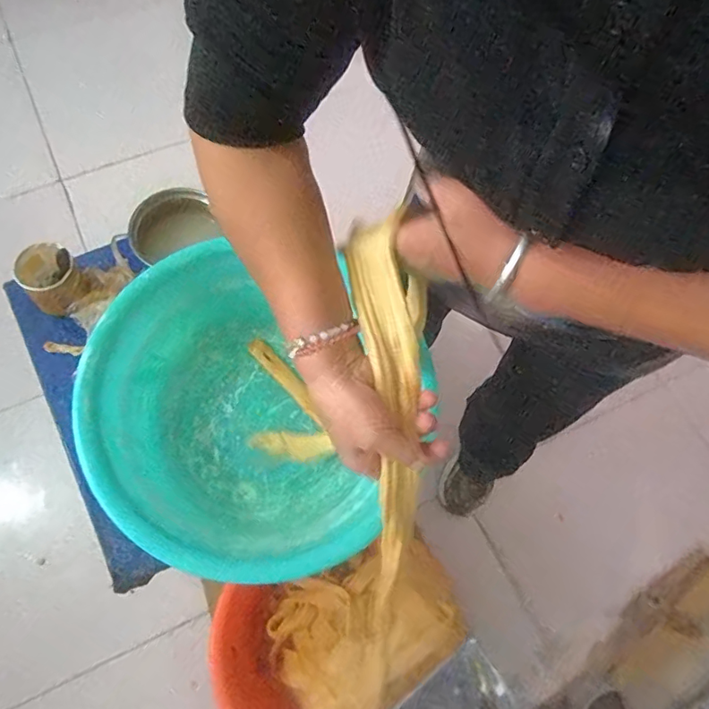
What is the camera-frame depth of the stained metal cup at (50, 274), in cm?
76.0
